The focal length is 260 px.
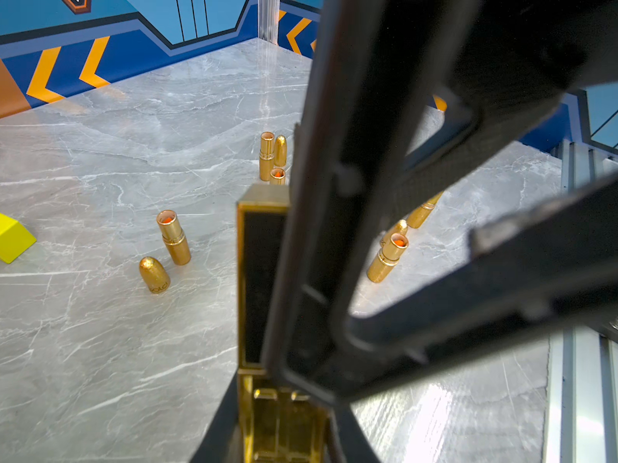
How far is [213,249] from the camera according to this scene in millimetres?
270

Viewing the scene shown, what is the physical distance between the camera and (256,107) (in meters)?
0.457

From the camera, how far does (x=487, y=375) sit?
0.801 ft

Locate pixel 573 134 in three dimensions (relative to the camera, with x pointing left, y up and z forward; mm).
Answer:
(-484, 169, 527)

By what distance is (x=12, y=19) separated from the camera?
329mm

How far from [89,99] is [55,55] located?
85mm

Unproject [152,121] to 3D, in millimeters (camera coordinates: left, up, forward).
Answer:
(248, 163, 387)

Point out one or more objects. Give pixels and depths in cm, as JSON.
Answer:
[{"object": "gold lipstick", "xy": [178, 249], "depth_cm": 23.5}]

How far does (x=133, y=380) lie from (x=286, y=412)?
189 mm

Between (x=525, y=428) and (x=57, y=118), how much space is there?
0.645 m

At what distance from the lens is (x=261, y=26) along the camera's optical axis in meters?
0.709

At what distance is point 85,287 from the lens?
22.2cm

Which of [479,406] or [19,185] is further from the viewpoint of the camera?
[19,185]

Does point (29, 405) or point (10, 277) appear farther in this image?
point (10, 277)

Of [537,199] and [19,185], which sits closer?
[19,185]

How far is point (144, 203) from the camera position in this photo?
0.952 ft

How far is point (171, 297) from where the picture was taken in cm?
23.1

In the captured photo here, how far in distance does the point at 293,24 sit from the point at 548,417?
835 mm
